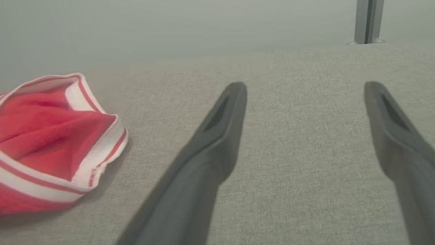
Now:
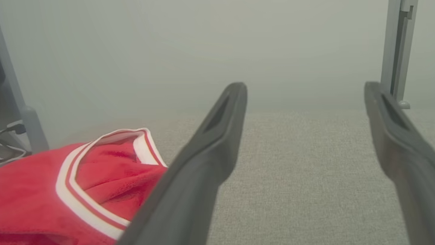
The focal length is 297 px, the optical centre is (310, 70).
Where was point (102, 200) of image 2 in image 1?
[19, 154]
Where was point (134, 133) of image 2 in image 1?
[66, 80]
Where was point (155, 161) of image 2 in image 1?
[90, 107]
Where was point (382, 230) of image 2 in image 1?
[356, 163]
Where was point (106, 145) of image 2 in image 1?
[30, 94]
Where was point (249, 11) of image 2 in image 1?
out of view
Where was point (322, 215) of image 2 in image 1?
[288, 152]
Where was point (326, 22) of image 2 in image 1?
out of view
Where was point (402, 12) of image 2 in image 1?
out of view
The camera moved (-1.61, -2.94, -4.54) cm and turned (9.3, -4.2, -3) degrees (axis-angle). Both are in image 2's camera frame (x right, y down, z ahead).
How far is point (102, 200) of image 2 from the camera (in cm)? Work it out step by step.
In image 1: (19, 154)
Lens distortion: too large to triangulate
Depth by eye ≈ 24.6 cm
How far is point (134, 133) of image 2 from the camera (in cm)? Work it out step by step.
In image 1: (66, 80)
Lens distortion: too large to triangulate
Depth by eye ≈ 35.4 cm
